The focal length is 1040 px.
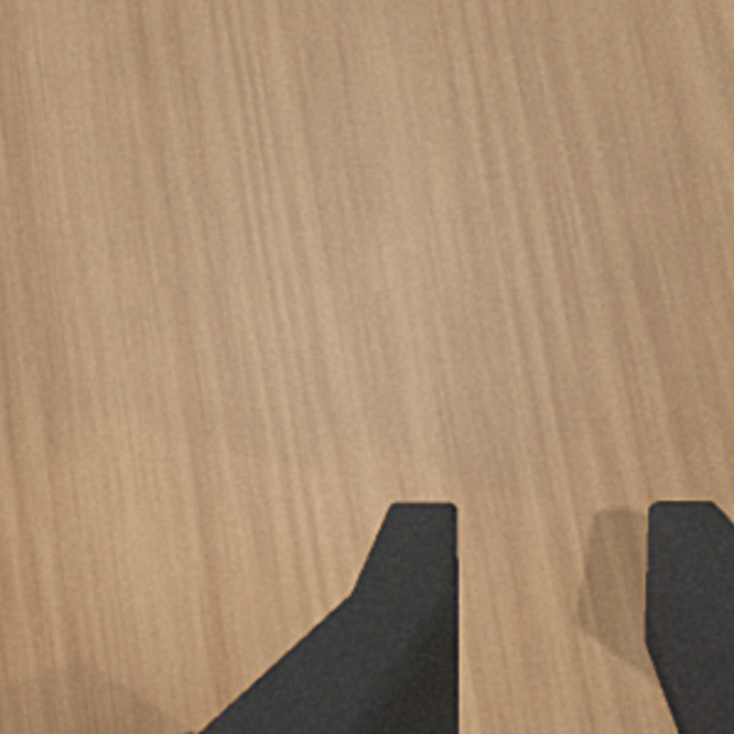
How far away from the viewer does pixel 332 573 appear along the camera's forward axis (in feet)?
0.518

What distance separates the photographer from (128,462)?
0.563 feet

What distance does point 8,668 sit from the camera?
0.177 m

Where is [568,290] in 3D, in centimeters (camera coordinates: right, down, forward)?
(2.9, -1.1, 14.7)

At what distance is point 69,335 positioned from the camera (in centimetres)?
17.7

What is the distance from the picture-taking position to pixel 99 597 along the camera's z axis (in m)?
0.172

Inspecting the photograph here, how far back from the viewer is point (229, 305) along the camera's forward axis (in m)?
0.167

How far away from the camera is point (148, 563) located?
0.555 feet

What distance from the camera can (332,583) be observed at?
0.158 metres

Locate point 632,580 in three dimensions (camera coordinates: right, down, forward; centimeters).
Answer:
(3.7, 3.0, 14.2)

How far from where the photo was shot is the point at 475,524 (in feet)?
0.494
